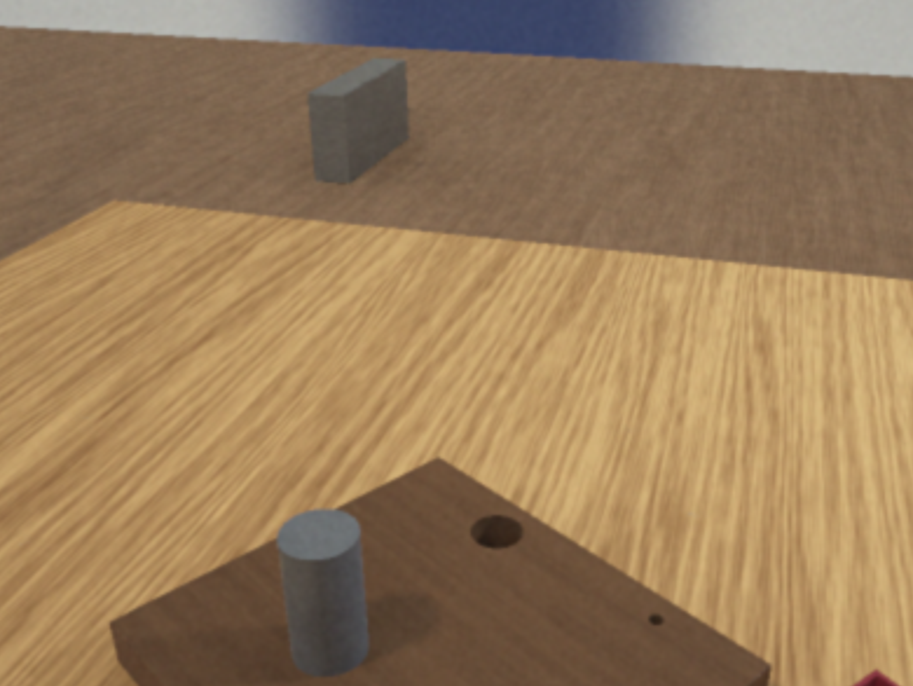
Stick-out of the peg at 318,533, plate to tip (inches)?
2
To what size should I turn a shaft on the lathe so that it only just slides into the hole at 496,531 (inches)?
1
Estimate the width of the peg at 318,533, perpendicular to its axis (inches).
1
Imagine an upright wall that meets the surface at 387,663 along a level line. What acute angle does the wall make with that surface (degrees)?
90
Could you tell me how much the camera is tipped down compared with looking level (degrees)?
27
